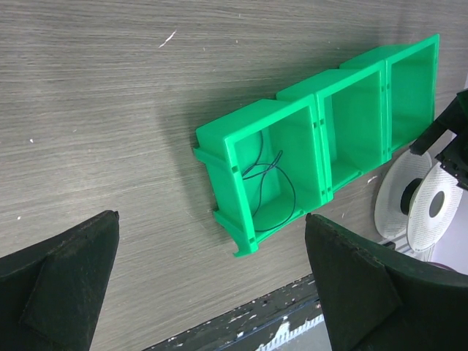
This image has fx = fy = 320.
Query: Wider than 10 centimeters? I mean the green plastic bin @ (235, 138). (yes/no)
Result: yes
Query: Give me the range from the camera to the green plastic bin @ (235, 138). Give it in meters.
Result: 0.295
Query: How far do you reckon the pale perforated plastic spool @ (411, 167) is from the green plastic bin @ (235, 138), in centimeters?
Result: 51.1
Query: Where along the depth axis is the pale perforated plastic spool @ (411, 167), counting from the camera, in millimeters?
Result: 637
